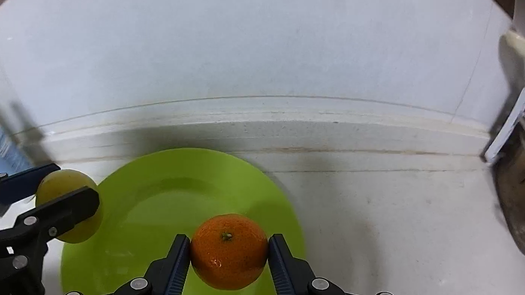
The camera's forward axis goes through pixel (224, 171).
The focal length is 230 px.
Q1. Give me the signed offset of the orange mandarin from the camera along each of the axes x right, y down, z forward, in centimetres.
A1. [0.0, 3.5, 10.5]

